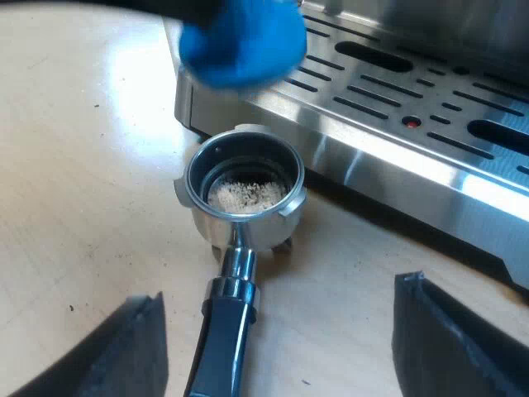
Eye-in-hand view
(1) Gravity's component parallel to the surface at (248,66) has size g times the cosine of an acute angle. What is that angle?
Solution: ~56 degrees.
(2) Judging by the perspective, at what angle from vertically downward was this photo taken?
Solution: ~46 degrees.
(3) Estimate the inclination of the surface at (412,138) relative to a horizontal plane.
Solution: ~1 degree.
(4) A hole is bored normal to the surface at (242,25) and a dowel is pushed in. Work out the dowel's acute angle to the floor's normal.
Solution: ~78 degrees.
